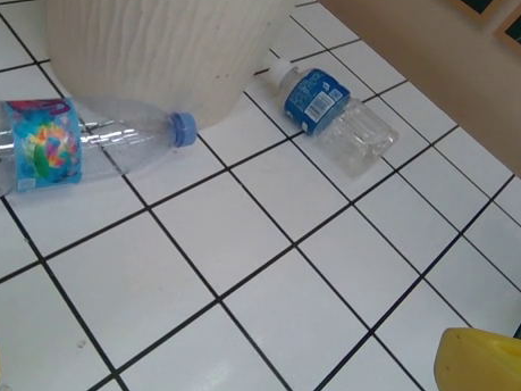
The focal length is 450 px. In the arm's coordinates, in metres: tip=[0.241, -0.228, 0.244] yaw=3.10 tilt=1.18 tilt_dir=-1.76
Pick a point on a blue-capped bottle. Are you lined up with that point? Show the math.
Blue-capped bottle: pixel (66, 143)
Spot straight below the gripper: below the picture
Offset right in the picture ≈ -0.057 m
Offset up in the picture ≈ 0.202 m
Picture right, in the arm's axes = (cos(yaw), sin(yaw)) = (cos(3.10), sin(3.10)) = (-0.999, 0.042)
Picture up, in the arm's axes = (-sin(yaw), cos(yaw)) = (-0.042, -0.999)
Move = offset right * picture right + offset up * picture up = -0.057 * (-0.999, 0.042) + 0.202 * (-0.042, -0.999) = (0.048, -0.204) m
New position = tip + move = (0.241, -0.228) + (0.048, -0.204) = (0.289, -0.432) m
Length of the move = sqrt(0.048^2 + (-0.204)^2) = 0.210 m
Lined up (within 0.02 m)? 0.210 >= 0.02, so no
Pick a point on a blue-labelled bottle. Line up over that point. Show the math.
Blue-labelled bottle: pixel (326, 109)
Spot straight below the gripper: below the picture
Offset right in the picture ≈ 0.187 m
Offset up in the picture ≈ 0.336 m
Picture right, in the arm's axes = (cos(yaw), sin(yaw)) = (cos(3.10), sin(3.10)) = (-0.999, 0.042)
Picture up, in the arm's axes = (-sin(yaw), cos(yaw)) = (-0.042, -0.999)
Move = offset right * picture right + offset up * picture up = 0.187 * (-0.999, 0.042) + 0.336 * (-0.042, -0.999) = (-0.201, -0.328) m
New position = tip + move = (0.241, -0.228) + (-0.201, -0.328) = (0.040, -0.556) m
Length of the move = sqrt((-0.201)^2 + (-0.328)^2) = 0.385 m
Lined up already (within 0.02 m)? 0.385 >= 0.02, so no
